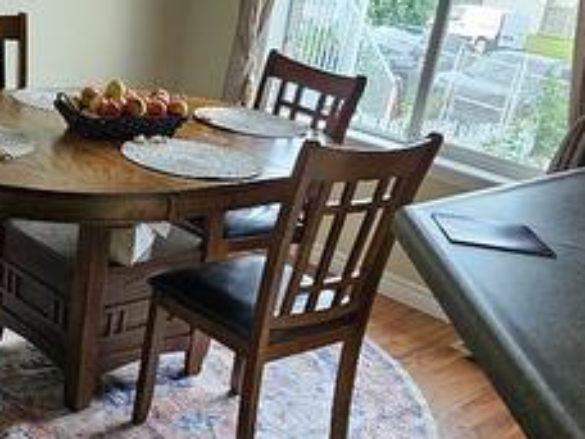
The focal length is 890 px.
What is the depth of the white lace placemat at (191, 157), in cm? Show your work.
Edge pixels: (121, 153), (261, 166)
Real size ~ 37.0 cm
Size in pixels = sqrt((261 - 121)**2 + (166 - 153)**2) = 141 px
Depth = focal length * real size / size in pixels = 890 * 37.0 / 141 = 233.5 cm
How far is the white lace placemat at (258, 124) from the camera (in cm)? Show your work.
Edge pixels: (193, 110), (308, 135)
Real size ~ 38.1 cm
Size in pixels = sqrt((308 - 193)**2 + (135 - 110)**2) = 118 px
Depth = focal length * real size / size in pixels = 890 * 38.1 / 118 = 287.4 cm
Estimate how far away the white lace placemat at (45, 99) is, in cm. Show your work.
Edge pixels: (11, 94), (63, 100)
Real size ~ 16.9 cm
Size in pixels = sqrt((63 - 11)**2 + (100 - 94)**2) = 52 px
Depth = focal length * real size / size in pixels = 890 * 16.9 / 52 = 289.2 cm
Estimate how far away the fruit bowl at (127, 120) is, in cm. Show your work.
Edge pixels: (53, 105), (182, 124)
Real size ~ 36.0 cm
Size in pixels = sqrt((182 - 53)**2 + (124 - 105)**2) = 130 px
Depth = focal length * real size / size in pixels = 890 * 36.0 / 130 = 246.5 cm
